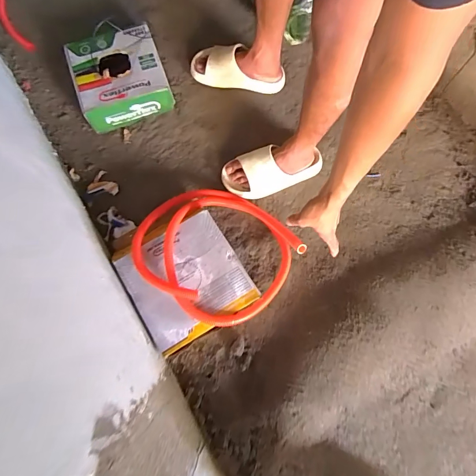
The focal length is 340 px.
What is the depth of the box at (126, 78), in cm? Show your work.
Endpoints: (93, 34), (125, 126)
Physical span ≈ 27.5 cm
Span in pixels = √((125 − 93)² + (126 − 34)²) = 97 px
Distance = focal length × physical span / span in pixels = 340 × 27.5 / 97 = 96.4 cm
